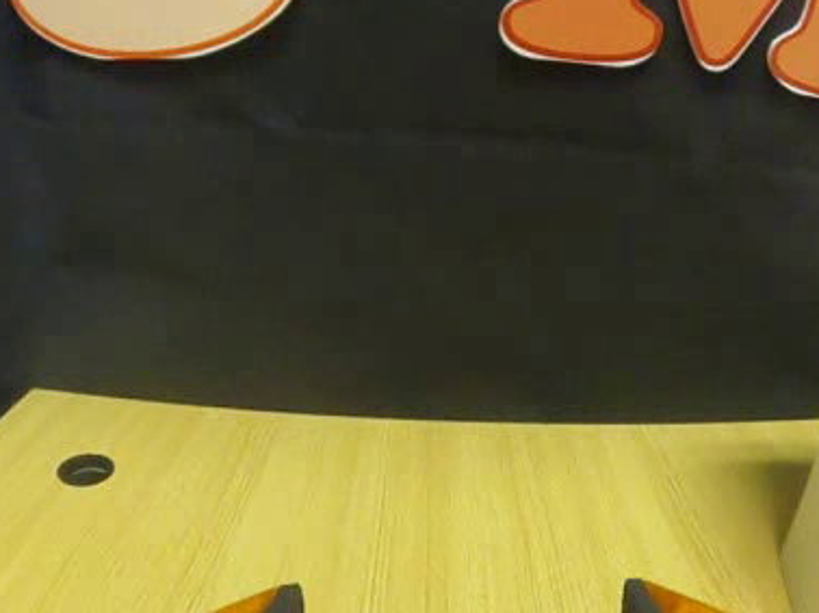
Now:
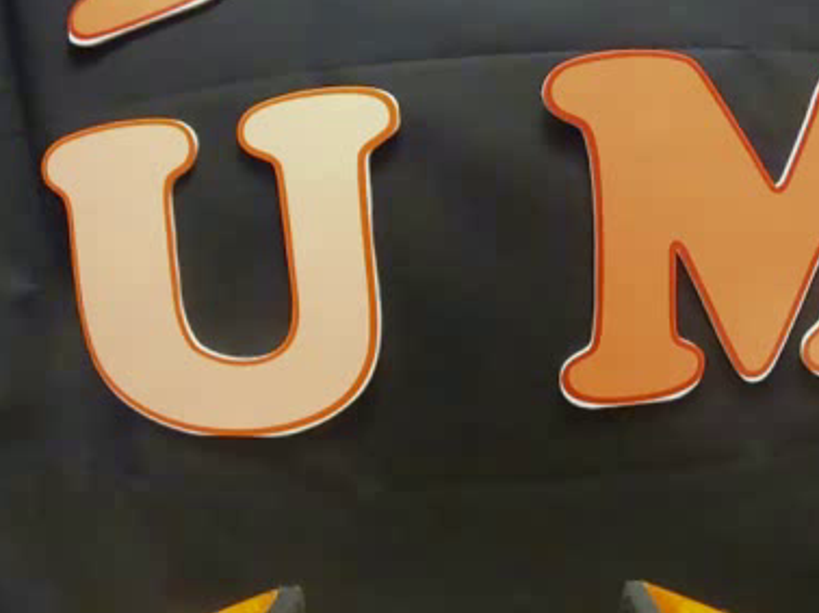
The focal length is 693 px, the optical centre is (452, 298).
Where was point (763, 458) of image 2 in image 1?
[710, 162]
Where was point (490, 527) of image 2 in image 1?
[399, 189]
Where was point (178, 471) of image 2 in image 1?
[79, 107]
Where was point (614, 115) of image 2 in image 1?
out of view
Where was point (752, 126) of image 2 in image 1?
out of view
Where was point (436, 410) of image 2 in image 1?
[358, 48]
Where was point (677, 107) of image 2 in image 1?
out of view
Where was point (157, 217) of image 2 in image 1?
out of view
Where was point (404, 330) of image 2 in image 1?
out of view
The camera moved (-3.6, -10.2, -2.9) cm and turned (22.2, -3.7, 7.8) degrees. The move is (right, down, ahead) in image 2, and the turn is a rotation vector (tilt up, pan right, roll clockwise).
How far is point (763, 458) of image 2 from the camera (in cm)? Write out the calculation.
Match in image 1: (710, 162)
Lens distortion: too large to triangulate
Depth ≈ 52.6 cm
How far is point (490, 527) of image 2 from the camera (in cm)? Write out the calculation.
Match in image 1: (399, 189)
Lens distortion: too large to triangulate
Depth ≈ 53.9 cm
